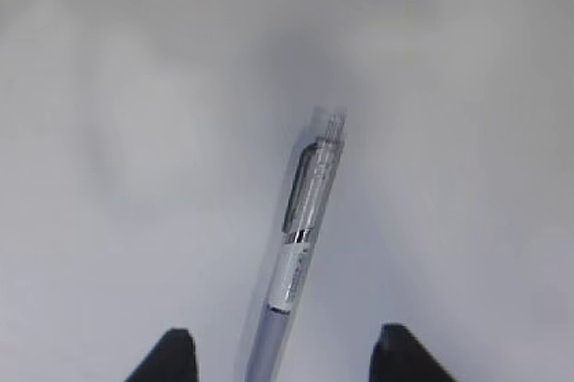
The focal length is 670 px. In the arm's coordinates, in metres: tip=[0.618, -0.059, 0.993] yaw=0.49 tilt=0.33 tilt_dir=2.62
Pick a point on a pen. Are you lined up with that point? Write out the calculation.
Pen: pixel (319, 160)
Going straight down, the gripper lands at: (345, 199)
Error right in the picture ≈ -0.012 m
Error up in the picture ≈ 0.019 m
Picture right, in the arm's axes = (cos(yaw), sin(yaw)) = (cos(0.49), sin(0.49)) = (0.882, 0.471)
Picture up, in the arm's axes = (-sin(yaw), cos(yaw)) = (-0.471, 0.882)
Move = error right × picture right + error up × picture up = -0.012 × (0.882, 0.471) + 0.019 × (-0.471, 0.882) = (-0.020, 0.011) m
Goal = tip + move = (0.618, -0.059) + (-0.020, 0.011) = (0.598, -0.048) m
Distance to move = √((-0.020)² + 0.011²) = 0.023 m
Lined up (within 0.02 m)? 0.023 ≥ 0.02, so no
